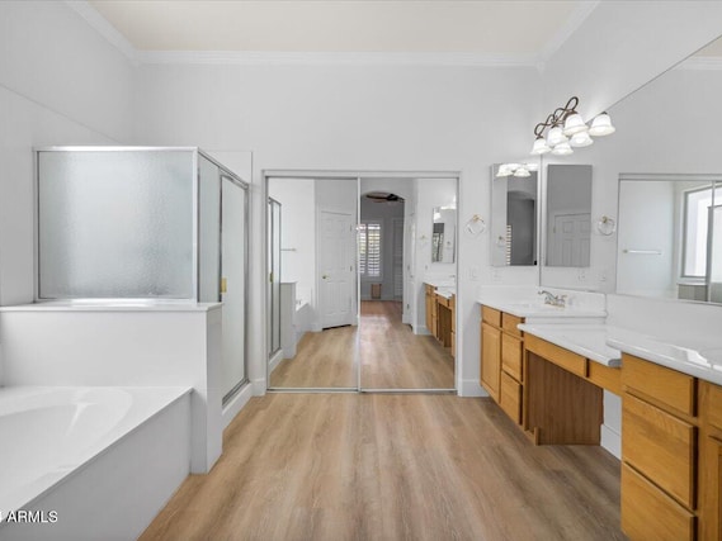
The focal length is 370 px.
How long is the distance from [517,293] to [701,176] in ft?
5.99

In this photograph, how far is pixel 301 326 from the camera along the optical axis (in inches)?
202

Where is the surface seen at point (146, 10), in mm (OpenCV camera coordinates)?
(-1583, -1925, 2821)

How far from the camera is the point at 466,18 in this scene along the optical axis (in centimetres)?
281

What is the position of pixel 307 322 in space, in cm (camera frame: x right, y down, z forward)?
(-75, 74, 535)

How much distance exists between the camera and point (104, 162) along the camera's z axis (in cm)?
237

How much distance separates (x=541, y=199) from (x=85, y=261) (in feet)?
11.3

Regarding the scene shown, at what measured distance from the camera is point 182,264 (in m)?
2.34

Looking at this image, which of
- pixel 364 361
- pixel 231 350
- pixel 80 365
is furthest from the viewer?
pixel 364 361

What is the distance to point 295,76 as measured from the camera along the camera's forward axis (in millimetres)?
3381

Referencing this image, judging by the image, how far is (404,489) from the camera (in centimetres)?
198

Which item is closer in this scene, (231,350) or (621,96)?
(621,96)

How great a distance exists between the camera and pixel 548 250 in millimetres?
3181

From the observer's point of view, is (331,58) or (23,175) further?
(331,58)

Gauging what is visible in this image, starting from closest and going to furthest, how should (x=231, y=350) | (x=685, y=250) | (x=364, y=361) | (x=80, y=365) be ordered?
(x=685, y=250) < (x=80, y=365) < (x=231, y=350) < (x=364, y=361)

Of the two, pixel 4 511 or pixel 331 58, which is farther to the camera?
pixel 331 58

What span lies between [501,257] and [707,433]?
94.0 inches

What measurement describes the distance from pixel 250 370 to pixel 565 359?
8.43ft

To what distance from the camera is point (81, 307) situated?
86.0 inches

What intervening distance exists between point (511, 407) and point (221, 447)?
6.48 ft

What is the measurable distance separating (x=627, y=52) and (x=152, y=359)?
3414mm

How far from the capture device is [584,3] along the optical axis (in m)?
2.63

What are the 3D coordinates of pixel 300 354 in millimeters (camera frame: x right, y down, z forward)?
(-731, 1015, 4555)
